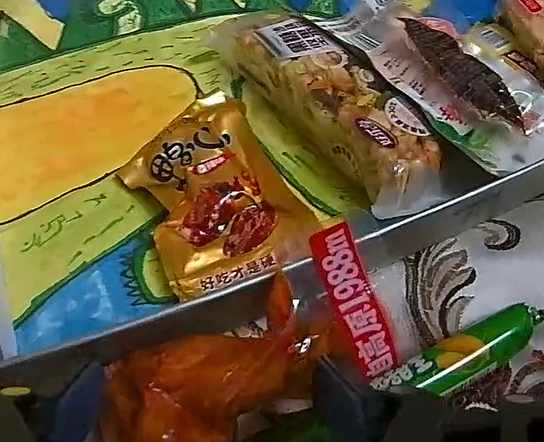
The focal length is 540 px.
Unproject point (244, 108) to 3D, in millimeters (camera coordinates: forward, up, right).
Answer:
(239, 51, -12)

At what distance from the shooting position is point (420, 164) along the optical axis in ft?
0.649

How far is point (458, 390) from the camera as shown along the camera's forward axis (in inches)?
6.46

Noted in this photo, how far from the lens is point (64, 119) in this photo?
25.7 cm

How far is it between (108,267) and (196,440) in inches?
3.64

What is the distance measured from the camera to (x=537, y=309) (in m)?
0.182

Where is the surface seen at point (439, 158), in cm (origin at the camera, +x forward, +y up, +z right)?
(20.0, 2.4, 6.5)

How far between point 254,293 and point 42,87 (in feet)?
0.623

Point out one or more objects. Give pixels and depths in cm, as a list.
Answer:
- orange packet (197, 401): 13.9 cm

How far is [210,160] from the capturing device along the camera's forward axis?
0.219 meters

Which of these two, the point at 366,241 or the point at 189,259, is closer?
the point at 366,241

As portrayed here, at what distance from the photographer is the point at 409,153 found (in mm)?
201

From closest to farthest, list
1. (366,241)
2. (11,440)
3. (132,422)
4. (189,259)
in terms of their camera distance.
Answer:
(11,440)
(132,422)
(366,241)
(189,259)

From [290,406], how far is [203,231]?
8.2cm

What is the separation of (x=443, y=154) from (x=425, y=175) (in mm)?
19

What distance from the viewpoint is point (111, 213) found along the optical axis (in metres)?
0.222

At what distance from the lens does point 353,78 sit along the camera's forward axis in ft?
0.739

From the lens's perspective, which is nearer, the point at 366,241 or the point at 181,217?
the point at 366,241
